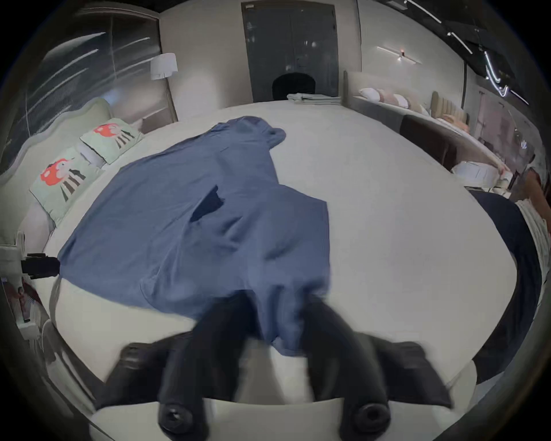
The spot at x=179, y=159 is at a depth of 330 mm.
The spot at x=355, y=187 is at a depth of 210 mm.
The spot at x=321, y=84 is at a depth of 2021 mm.
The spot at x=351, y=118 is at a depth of 528 mm.
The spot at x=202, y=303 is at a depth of 118 mm.
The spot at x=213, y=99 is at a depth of 2039 mm.
